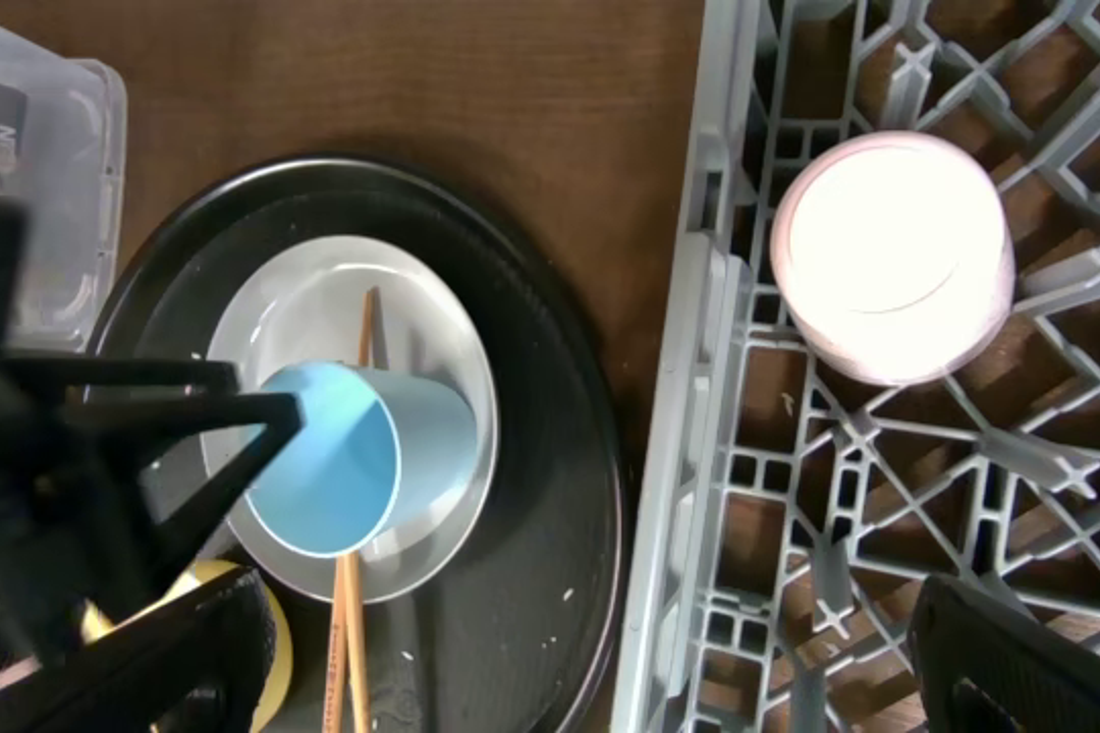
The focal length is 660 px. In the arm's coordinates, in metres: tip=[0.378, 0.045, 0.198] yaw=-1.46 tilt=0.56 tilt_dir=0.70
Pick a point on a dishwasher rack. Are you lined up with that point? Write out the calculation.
Dishwasher rack: at (750, 469)
Spot straight below the gripper: (726, 470)
Error right in the picture ~ 0.006 m
Error up in the picture ~ -0.002 m
Picture right, in the arm's axes = (cos(yaw), sin(yaw)) = (cos(-1.46), sin(-1.46)) = (0.111, -0.994)
Picture up, in the arm's axes = (-sin(yaw), cos(yaw)) = (0.994, 0.111)
Move = error right * picture right + error up * picture up = 0.006 * (0.111, -0.994) + (-0.002) * (0.994, 0.111) = (-0.001, -0.006) m
New position = tip + move = (0.378, 0.045) + (-0.001, -0.006) = (0.377, 0.039) m
Distance to move = sqrt((-0.001)**2 + (-0.006)**2) = 0.006 m
Lined up (within 0.02 m)? 0.006 < 0.02, so yes
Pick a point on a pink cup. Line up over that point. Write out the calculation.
Pink cup: at (893, 253)
Spot straight below the gripper: (726, 470)
Error right in the picture ~ 0.051 m
Error up in the picture ~ 0.067 m
Picture right, in the arm's axes = (cos(yaw), sin(yaw)) = (cos(-1.46), sin(-1.46)) = (0.111, -0.994)
Picture up, in the arm's axes = (-sin(yaw), cos(yaw)) = (0.994, 0.111)
Move = error right * picture right + error up * picture up = 0.051 * (0.111, -0.994) + 0.067 * (0.994, 0.111) = (0.072, -0.043) m
New position = tip + move = (0.378, 0.045) + (0.072, -0.043) = (0.450, 0.002) m
Distance to move = sqrt(0.072**2 + (-0.043)**2) = 0.084 m
Already lined up (within 0.02 m)? 0.084 >= 0.02, so no
